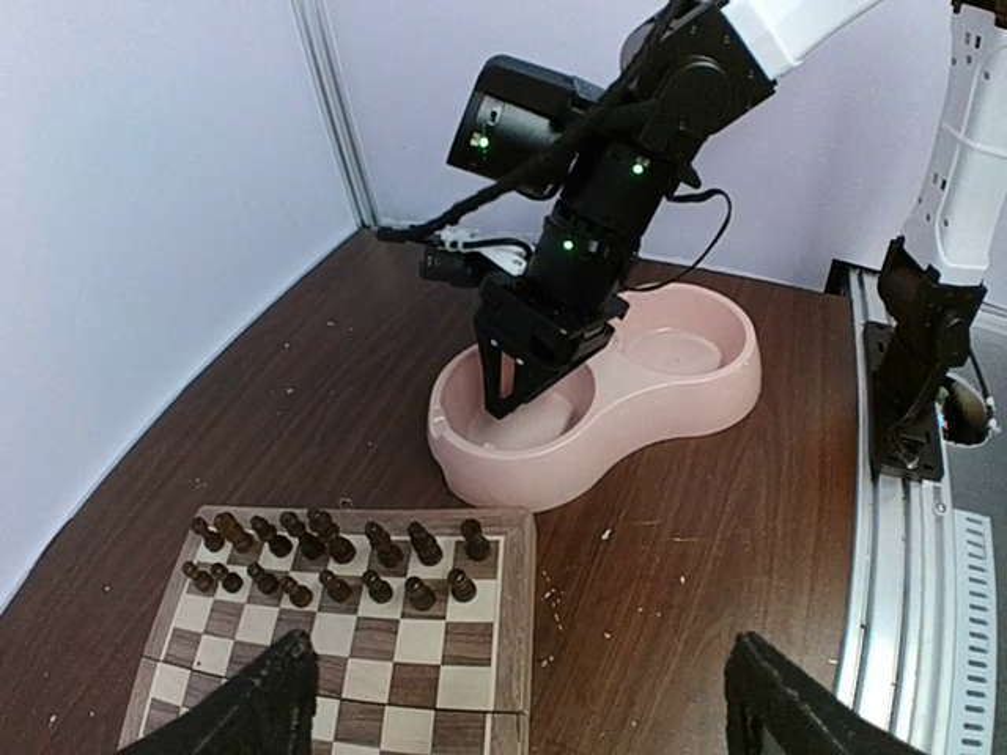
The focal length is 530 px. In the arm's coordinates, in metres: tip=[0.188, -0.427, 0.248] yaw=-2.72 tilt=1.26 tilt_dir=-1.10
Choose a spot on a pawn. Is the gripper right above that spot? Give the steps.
Pawn: at (200, 578)
Going straight down, the gripper lands: below the image
Gap right in the image ≈ -0.270 m
Gap up in the image ≈ 0.117 m
Image right, in the arm's axes = (cos(yaw), sin(yaw)) = (cos(-2.72), sin(-2.72)) = (-0.912, -0.409)
Image up, in the arm's axes = (-sin(yaw), cos(yaw)) = (0.409, -0.912)
Move = gap right × image right + gap up × image up = -0.270 × (-0.912, -0.409) + 0.117 × (0.409, -0.912) = (0.294, 0.004) m
Goal = tip + move = (0.188, -0.427) + (0.294, 0.004) = (0.482, -0.423) m
Distance to move = √(0.294² + 0.004²) = 0.294 m
Lined up (within 0.02 m)? 0.294 ≥ 0.02, so no
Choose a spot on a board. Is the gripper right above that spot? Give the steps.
Board: at (425, 683)
Going straight down, the gripper lands: below the image
Gap right in the image ≈ -0.085 m
Gap up in the image ≈ 0.058 m
Image right, in the arm's axes = (cos(yaw), sin(yaw)) = (cos(-2.72), sin(-2.72)) = (-0.912, -0.409)
Image up, in the arm's axes = (-sin(yaw), cos(yaw)) = (0.409, -0.912)
Move = gap right × image right + gap up × image up = -0.085 × (-0.912, -0.409) + 0.058 × (0.409, -0.912) = (0.101, -0.018) m
Goal = tip + move = (0.188, -0.427) + (0.101, -0.018) = (0.289, -0.445) m
Distance to move = √(0.101² + (-0.018)²) = 0.103 m
Lined up (within 0.02 m)? 0.103 ≥ 0.02, so no
